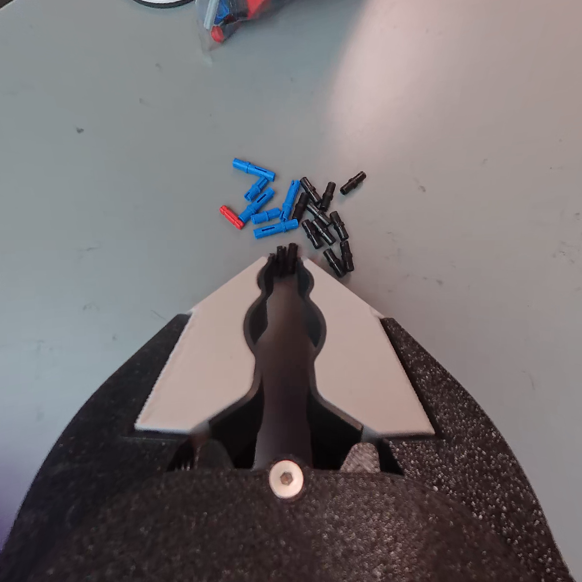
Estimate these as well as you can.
How much farther the spot at (221, 203) is than the spot at (310, 400) from the camera: 8.2 centimeters.
The estimated depth of the spot at (535, 220) from the camera is 16.8 centimeters.
From the lens, the spot at (144, 117) is about 16.6 centimeters away.
The distance from the camera to the spot at (31, 193) is 15.3 centimeters.
Along the camera's viewing axis, the spot at (130, 325) is 14.3 centimeters out.
The estimated distance from the spot at (130, 325) to the spot at (221, 203) is 7.8 centimeters.
The spot at (219, 191) is at a depth of 16.0 centimeters.
